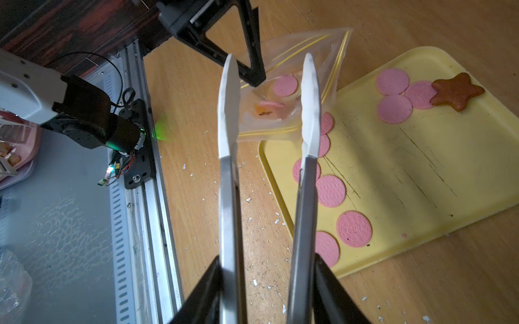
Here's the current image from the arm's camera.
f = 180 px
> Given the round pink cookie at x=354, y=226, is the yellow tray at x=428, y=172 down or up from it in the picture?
up
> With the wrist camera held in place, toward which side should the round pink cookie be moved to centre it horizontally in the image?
left
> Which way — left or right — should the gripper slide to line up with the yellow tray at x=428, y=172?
right
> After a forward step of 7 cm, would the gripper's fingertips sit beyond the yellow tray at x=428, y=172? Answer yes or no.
no
